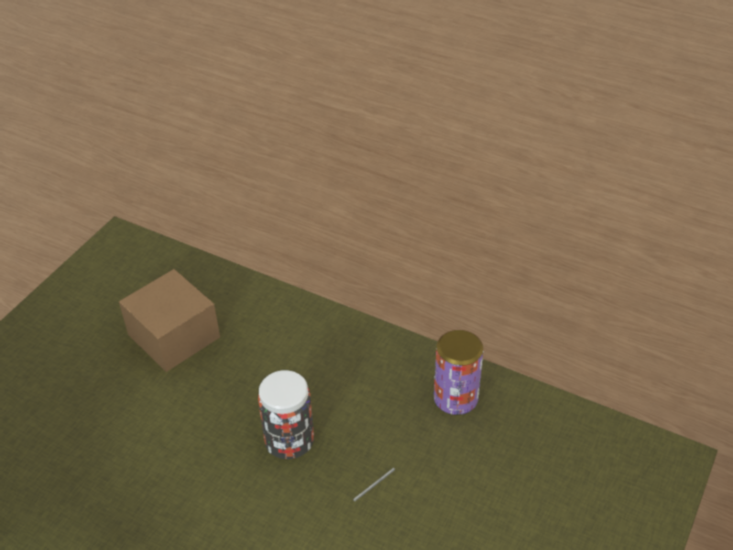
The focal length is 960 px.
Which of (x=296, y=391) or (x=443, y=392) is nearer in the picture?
(x=296, y=391)

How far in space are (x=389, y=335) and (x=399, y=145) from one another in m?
1.46

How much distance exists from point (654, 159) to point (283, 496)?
6.272 feet

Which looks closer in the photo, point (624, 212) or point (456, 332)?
point (456, 332)

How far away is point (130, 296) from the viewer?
1489mm

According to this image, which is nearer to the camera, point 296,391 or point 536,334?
point 296,391

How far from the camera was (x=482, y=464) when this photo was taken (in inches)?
53.32

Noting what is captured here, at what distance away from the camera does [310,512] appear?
1303mm

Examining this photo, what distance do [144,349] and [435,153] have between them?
5.076 ft

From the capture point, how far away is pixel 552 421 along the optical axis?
1405 mm

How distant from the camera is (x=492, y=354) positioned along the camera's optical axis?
2.31 m

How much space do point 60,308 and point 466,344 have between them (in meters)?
0.69

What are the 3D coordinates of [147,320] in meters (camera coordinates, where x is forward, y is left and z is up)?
(1.453, 0.332, -0.069)

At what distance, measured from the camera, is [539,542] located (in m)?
1.27

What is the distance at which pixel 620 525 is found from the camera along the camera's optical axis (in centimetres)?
128.2

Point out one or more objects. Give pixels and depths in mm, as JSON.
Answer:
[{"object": "can", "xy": [457, 371], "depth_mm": 1342}, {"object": "jar", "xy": [286, 414], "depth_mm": 1291}, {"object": "box", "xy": [169, 319], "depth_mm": 1454}]

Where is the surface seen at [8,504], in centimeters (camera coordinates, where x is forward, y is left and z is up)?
(131.9, 49.4, -31.7)

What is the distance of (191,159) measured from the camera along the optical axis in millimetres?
2867
